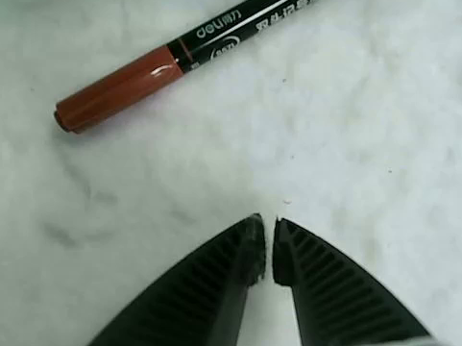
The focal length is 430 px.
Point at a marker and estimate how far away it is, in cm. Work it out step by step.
Location: (236, 31)
Endpoints: (226, 12), (242, 41)
Apparent size = √((242 - 226)² + (41 - 12)²) = 33 px
Physical size ≈ 1.1 cm
Depth = focal length × physical size / apparent size = 430 × 1.1 / 33 = 14.3 cm
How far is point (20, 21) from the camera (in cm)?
16.0
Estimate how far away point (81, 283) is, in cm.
14.9
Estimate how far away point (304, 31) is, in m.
0.173
